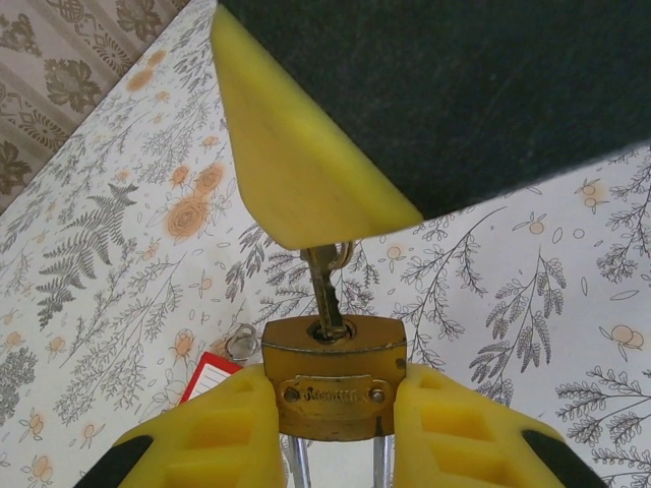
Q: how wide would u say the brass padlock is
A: 2.9 centimetres.
